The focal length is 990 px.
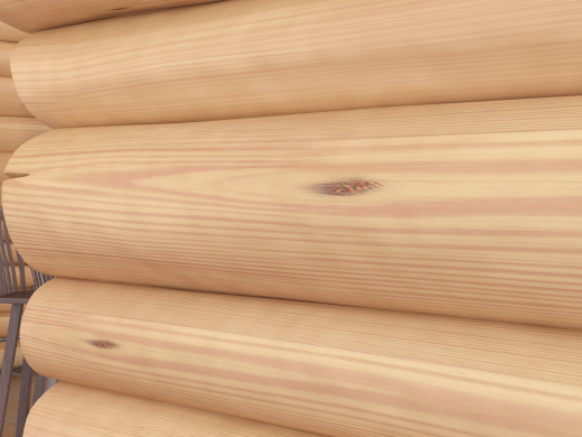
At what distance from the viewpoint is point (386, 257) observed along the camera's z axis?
2.01 metres

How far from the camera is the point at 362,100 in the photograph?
225cm

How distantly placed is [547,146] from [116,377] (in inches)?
56.0

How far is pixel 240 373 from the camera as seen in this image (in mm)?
2339

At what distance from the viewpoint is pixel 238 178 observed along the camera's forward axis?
7.53 ft

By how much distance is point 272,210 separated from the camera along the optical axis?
2199 mm

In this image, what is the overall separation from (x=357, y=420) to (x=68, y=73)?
1.42 m

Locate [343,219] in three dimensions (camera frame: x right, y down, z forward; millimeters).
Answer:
(108, 1, 2058)

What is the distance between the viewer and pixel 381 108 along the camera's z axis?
2209 millimetres

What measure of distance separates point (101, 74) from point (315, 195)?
0.99m

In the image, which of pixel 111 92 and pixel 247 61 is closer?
pixel 247 61

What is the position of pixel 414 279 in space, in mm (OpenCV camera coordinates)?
(249, 123, 1999)

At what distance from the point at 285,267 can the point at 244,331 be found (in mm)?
214

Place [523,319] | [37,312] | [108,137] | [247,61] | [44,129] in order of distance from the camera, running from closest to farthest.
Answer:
[523,319] < [247,61] < [108,137] < [37,312] < [44,129]

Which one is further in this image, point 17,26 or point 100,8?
point 17,26

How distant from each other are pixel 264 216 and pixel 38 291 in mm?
1081

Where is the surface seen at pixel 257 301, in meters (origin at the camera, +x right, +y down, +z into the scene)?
(-0.08, 0.20, 2.43)

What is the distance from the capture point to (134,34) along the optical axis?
9.09 ft

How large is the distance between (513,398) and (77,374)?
143 centimetres

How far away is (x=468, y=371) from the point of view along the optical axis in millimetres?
1914

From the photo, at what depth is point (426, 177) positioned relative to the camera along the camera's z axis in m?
1.92

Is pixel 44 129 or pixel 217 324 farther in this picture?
pixel 44 129

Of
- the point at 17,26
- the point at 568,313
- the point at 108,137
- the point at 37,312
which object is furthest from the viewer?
the point at 17,26
